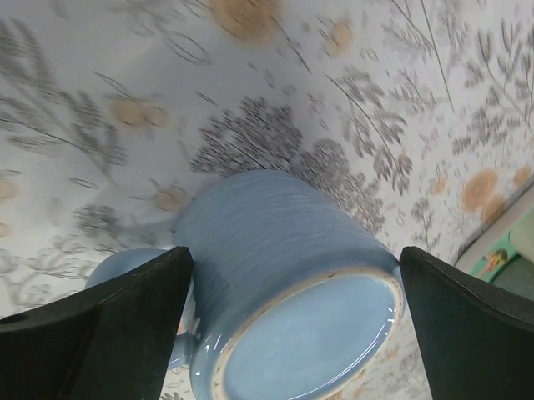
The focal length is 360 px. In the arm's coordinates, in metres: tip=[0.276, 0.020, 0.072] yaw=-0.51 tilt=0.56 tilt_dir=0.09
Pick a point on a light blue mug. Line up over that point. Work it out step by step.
Light blue mug: pixel (292, 312)
Where the gripper would land: (297, 248)
Offset right in the image ≈ -0.013 m
Offset up in the image ≈ -0.009 m
Image right, in the arm's axes = (cos(yaw), sin(yaw)) = (cos(-0.51), sin(-0.51)) = (0.873, -0.488)
Image up, in the arm's axes = (-sin(yaw), cos(yaw)) = (0.488, 0.873)
Move = offset right × image right + offset up × image up = -0.013 × (0.873, -0.488) + (-0.009) × (0.488, 0.873) = (-0.016, -0.002) m
Goal = tip + move = (0.276, 0.020) + (-0.016, -0.002) = (0.260, 0.018) m
Distance to move = √((-0.016)² + (-0.002)²) = 0.016 m
Lined up before the move (within 0.02 m)? 0.016 < 0.02, so yes
